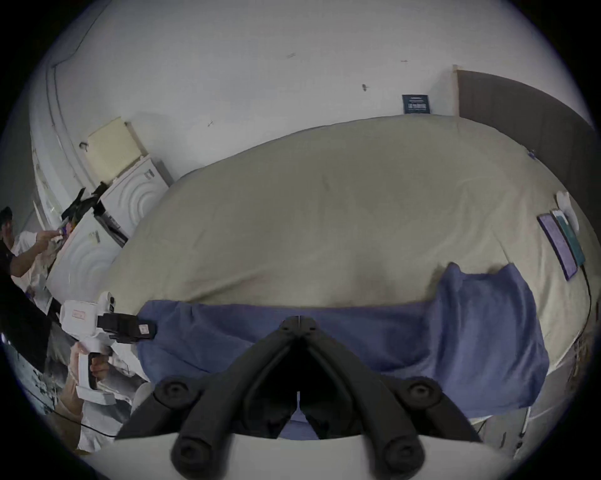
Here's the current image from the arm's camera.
Operator: what's the real distance the spot at (402,314) to the spot at (259,294)
Robot: 193 mm.
Operator: From where the camera is, is the spot at (259,294) the more distant one compared to the spot at (237,235)? (Y/N)
Robot: N.
Operator: What distance separates the spot at (279,291) from the camera?
Robot: 243 mm.
